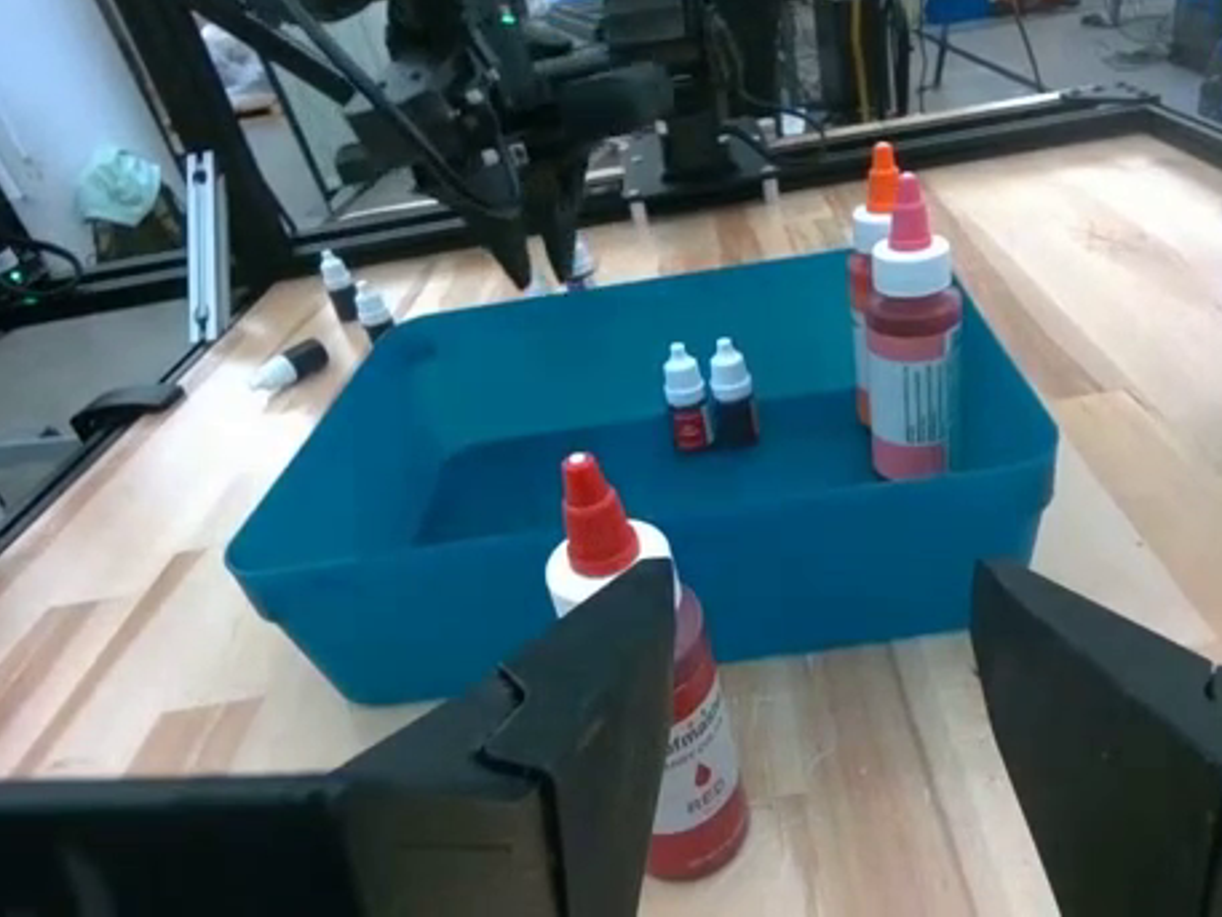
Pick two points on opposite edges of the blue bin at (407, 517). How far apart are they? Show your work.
True size ≈ 24.9 cm
Opposite edges: (235, 539), (1050, 418)
Size in pixels = √((1050 − 235)² + (539 − 418)²) = 824 px
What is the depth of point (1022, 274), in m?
0.509
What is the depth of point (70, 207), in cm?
298.1
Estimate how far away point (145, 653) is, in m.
0.339
